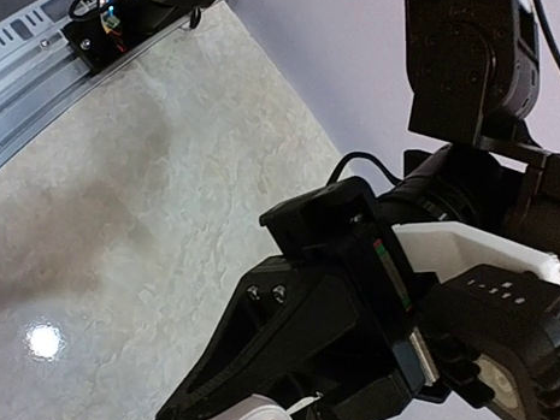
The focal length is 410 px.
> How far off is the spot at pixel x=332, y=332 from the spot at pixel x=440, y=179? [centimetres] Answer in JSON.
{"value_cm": 10.0}
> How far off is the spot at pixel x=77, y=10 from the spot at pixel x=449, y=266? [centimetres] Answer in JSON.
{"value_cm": 44.6}
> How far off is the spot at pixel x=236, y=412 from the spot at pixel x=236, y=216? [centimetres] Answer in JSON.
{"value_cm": 40.6}
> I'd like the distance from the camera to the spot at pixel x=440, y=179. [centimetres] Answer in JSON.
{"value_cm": 18.9}
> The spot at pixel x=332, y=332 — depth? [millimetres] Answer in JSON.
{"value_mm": 131}
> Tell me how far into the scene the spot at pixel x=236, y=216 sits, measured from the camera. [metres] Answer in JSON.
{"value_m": 0.516}
